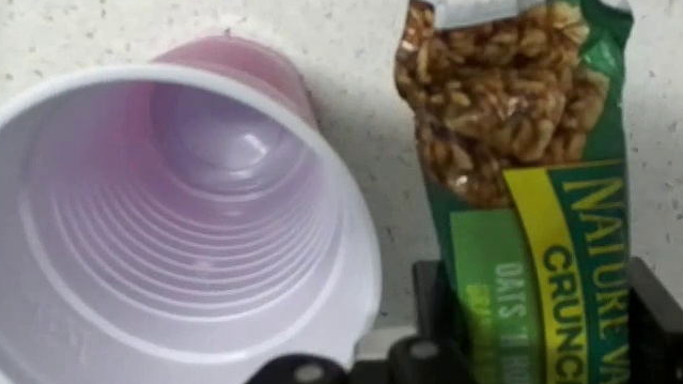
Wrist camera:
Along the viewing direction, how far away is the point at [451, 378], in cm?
11.4cm, roughly.

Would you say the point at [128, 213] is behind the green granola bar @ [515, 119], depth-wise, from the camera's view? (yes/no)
yes

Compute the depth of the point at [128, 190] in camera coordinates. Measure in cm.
Looks like 23.9cm.

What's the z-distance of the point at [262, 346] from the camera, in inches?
Somewhere near 8.1in.

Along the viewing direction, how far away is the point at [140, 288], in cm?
Around 22.1cm.

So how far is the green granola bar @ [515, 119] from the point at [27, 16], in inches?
I'd say 7.3in.

